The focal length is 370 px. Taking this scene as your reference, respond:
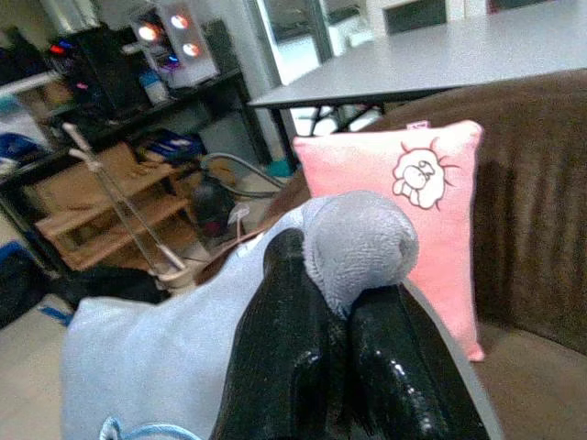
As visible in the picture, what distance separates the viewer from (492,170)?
57.9 centimetres

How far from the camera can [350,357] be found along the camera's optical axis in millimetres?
65

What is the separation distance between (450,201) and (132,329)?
462mm

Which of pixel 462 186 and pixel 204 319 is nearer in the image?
pixel 204 319

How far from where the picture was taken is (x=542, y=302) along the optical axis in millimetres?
563

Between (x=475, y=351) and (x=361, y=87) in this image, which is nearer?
(x=475, y=351)

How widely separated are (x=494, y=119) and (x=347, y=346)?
62.4cm

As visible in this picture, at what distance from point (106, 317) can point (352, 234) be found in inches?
6.24

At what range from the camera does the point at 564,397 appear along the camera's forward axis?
1.699 ft

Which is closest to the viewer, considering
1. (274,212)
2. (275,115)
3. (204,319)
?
(204,319)

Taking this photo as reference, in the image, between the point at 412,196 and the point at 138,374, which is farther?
the point at 412,196

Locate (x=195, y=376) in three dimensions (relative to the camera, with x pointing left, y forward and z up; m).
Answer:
(0.030, 0.115, -0.050)

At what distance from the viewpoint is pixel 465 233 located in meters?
0.533

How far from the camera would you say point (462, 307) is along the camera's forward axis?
55.5cm

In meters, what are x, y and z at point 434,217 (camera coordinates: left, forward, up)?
(-0.194, 0.513, -0.002)

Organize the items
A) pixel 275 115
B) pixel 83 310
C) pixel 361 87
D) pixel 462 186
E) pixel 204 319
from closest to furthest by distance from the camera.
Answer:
pixel 204 319 < pixel 83 310 < pixel 462 186 < pixel 361 87 < pixel 275 115

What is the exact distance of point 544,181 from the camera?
53.3 centimetres

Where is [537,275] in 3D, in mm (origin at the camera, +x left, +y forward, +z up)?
(-366, 557, -89)

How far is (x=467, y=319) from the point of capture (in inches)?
22.05

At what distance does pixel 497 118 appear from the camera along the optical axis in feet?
1.900

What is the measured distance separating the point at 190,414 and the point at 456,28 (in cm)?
131.9

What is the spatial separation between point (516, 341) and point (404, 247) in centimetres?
67.0

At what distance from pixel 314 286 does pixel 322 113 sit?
1.194 metres
